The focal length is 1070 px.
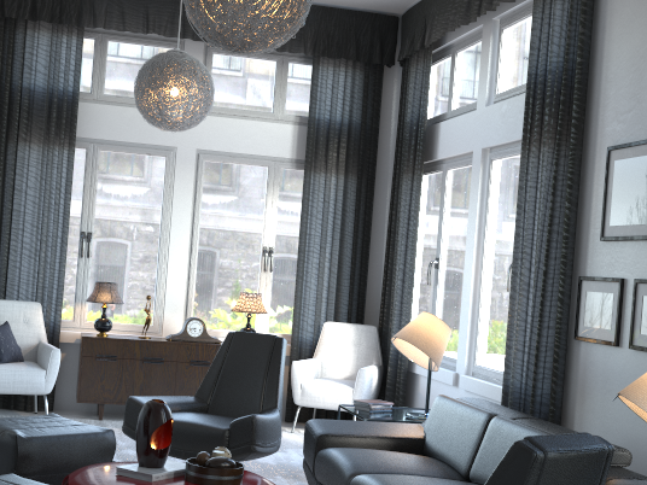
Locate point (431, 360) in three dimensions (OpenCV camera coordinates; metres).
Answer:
(0.62, 0.68, 6.13)

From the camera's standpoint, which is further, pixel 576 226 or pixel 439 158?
pixel 439 158

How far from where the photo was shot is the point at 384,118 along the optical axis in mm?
8718

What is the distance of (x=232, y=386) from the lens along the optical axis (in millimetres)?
6129

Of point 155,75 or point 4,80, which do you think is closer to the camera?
point 155,75

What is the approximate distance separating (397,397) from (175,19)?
3.30 meters

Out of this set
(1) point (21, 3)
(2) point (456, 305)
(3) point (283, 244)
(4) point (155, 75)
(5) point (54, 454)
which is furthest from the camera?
(3) point (283, 244)

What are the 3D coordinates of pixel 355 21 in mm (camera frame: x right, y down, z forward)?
(250, -1742, 8491)

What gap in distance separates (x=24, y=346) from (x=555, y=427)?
14.7 feet

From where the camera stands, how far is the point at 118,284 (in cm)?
822

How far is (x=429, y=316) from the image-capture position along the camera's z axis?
607 centimetres

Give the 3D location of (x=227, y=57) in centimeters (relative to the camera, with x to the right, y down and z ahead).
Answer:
(-76, -145, 844)

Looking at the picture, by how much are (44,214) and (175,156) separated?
111 cm

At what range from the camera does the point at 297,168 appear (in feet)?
28.0

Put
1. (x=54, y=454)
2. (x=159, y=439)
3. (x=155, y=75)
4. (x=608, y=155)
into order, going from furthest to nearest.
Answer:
(x=155, y=75)
(x=608, y=155)
(x=54, y=454)
(x=159, y=439)

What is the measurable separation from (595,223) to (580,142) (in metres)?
0.44

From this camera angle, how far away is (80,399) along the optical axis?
25.1 feet

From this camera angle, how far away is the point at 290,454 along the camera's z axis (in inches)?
273

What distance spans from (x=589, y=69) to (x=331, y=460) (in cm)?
244

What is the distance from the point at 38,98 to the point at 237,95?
1534mm

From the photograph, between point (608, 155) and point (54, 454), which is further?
point (608, 155)

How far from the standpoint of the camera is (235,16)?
3952 mm

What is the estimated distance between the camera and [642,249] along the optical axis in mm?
4971
